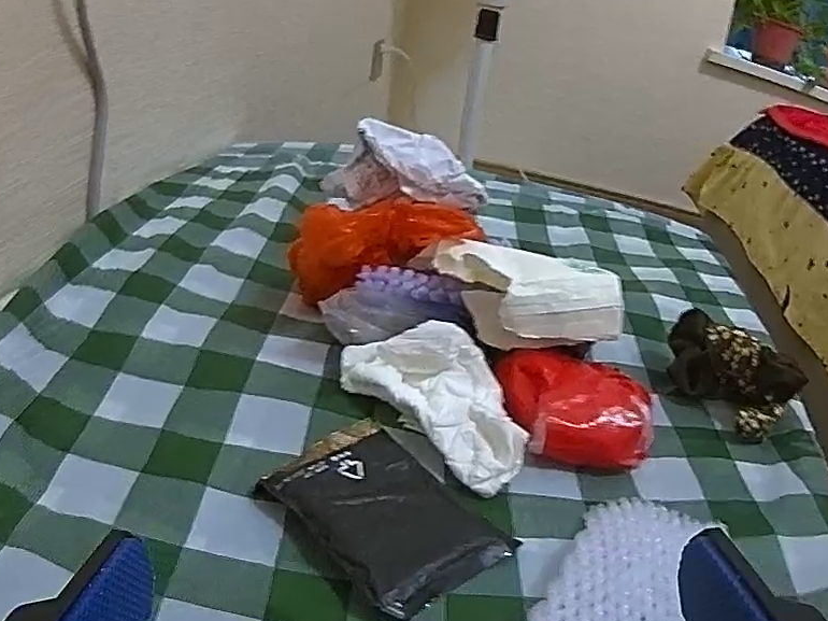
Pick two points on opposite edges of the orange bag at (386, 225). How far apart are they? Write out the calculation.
Actual span ≈ 8.6 cm
Endpoints: (289, 264), (443, 204)
Span in pixels = √((443 − 289)² + (264 − 204)²) = 165 px
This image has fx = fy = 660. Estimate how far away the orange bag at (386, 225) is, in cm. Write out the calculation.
Distance from the camera = focal length × actual span / span in pixels = 660 × 8.6 / 165 = 34.4 cm
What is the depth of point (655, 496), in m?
0.281
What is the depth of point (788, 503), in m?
0.277
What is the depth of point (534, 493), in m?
0.278
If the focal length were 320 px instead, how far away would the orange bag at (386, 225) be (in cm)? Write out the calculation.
Distance from the camera = focal length × actual span / span in pixels = 320 × 8.6 / 165 = 16.7 cm
